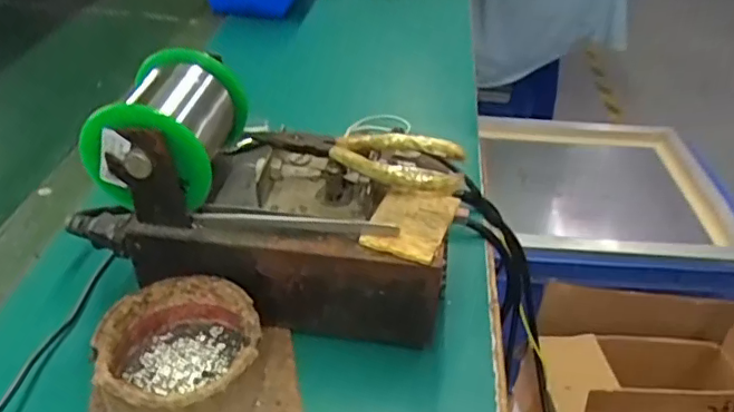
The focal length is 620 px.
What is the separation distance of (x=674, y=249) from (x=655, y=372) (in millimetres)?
229

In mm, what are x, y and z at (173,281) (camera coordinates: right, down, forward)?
(-110, 43, 353)

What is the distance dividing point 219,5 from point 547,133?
73.6 cm

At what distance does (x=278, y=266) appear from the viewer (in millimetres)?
346

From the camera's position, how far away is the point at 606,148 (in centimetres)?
131.8

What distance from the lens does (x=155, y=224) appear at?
35.1 centimetres

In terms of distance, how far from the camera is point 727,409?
75.4 centimetres

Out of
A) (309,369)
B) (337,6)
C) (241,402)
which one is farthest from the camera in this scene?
(337,6)

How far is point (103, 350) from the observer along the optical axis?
0.323 metres

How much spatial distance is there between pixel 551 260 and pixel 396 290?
2.424ft

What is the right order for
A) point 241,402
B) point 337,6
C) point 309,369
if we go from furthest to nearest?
point 337,6, point 309,369, point 241,402

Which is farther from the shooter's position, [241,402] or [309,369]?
[309,369]

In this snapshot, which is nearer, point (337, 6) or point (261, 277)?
point (261, 277)

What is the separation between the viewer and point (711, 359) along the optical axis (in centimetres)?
93.2

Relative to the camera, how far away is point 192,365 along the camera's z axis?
1.134 feet

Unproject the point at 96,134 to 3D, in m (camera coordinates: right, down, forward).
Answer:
(-0.139, -0.037, 0.321)

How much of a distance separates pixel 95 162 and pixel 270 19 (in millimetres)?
516

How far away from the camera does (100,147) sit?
324 mm

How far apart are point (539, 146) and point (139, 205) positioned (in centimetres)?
105.2

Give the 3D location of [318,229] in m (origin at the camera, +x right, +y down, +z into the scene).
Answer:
(-0.027, 0.013, 0.347)

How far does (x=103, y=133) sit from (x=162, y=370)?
0.130 metres

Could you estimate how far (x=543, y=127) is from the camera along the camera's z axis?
127.4 cm

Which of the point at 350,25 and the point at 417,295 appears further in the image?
the point at 350,25
